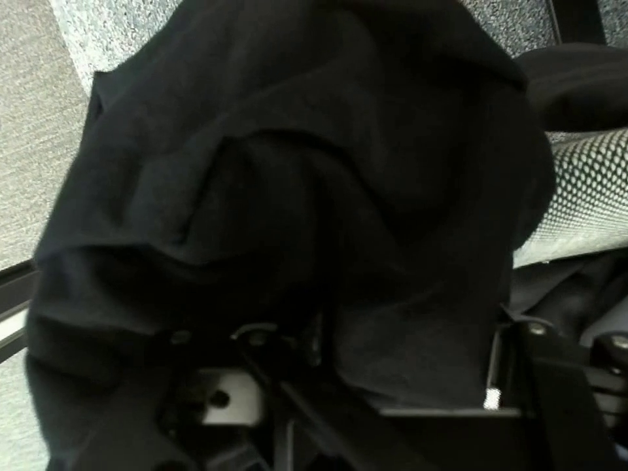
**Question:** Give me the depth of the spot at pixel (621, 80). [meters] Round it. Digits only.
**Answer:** 0.17

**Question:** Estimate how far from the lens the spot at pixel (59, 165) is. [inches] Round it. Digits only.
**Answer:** 42

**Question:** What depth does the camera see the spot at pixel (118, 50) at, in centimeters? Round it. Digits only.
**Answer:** 98

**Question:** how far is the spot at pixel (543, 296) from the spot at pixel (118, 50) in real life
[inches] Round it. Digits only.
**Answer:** 39

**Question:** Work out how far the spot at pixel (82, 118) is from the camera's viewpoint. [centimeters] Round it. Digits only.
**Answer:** 103

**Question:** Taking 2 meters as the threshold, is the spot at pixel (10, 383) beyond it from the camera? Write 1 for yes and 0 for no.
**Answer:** 0

